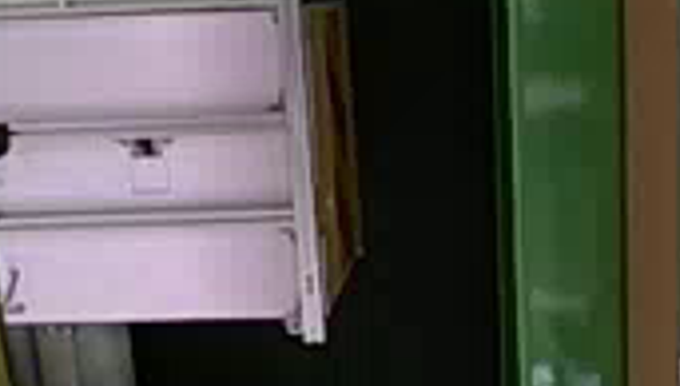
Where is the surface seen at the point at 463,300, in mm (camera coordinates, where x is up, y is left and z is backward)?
(-164, -192, -1306)

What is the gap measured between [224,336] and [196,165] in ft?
1.747

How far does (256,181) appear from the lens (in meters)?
0.889

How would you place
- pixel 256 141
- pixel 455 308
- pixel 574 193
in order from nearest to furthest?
1. pixel 574 193
2. pixel 256 141
3. pixel 455 308

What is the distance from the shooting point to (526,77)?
1.454 feet

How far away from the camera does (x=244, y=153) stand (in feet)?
2.905

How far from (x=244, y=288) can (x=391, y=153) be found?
0.429 m

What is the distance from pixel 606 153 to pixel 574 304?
8.5cm

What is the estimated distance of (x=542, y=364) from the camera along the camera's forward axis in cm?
46.9

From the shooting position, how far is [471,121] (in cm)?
125.0

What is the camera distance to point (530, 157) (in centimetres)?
45.1

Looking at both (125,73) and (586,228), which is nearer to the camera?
(586,228)

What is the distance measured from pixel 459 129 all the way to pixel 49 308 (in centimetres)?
60.3

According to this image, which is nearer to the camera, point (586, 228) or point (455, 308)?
point (586, 228)

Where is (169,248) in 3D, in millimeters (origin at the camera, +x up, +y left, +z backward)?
(-57, 171, -921)

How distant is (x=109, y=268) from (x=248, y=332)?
1.499 ft

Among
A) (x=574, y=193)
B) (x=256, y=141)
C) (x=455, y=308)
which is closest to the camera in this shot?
(x=574, y=193)

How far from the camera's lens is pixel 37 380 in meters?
1.280

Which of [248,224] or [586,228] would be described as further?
[248,224]

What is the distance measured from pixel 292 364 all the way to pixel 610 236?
96.6 centimetres

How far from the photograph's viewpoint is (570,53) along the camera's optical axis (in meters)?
0.437

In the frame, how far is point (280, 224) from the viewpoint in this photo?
89.5cm

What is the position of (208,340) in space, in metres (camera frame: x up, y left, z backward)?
(-0.226, 0.195, -1.371)
